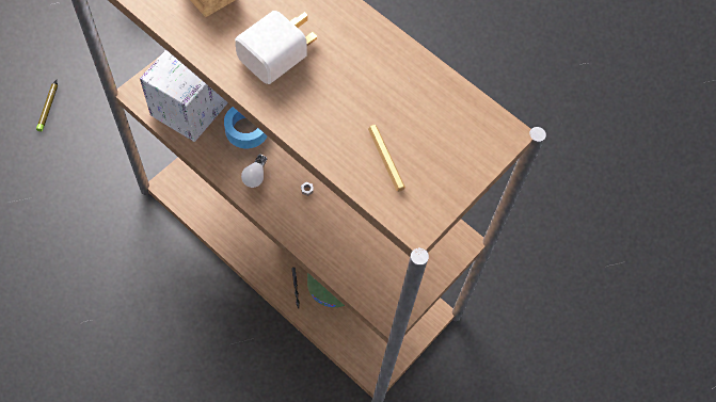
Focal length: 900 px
(1) how far past the bulb seen at (x=254, y=172) is the spot at pixel (x=333, y=347), depth-wise
A rough figure will do.
Solution: Roughly 7 in farther from the camera.
(2) I need the actual distance from the spot at pixel (x=333, y=347) to the bulb seen at (x=254, y=172), not the on-screen one. A rough figure will do.
Solution: Around 12 in.
(3) How far is the spot at pixel (x=213, y=252) from me, looking through this camera? A rough figure will do.
Solution: Roughly 49 in from the viewpoint.
(4) Compared with the spot at pixel (x=427, y=244), is the spot at pixel (x=292, y=182) closer to the camera?
Solution: nope
(5) How far apart are the spot at pixel (x=568, y=352) and the spot at pixel (x=427, y=244) in real space, point to point? A rough figure will do.
Solution: I get 22 in.
(6) what is distance of the spot at pixel (x=452, y=292) to the camera
A rough figure will do.
Solution: 48 in, roughly.
(7) Guess how far the spot at pixel (x=568, y=352) is from the lens. A rough figure will do.
Solution: Somewhere near 47 in.
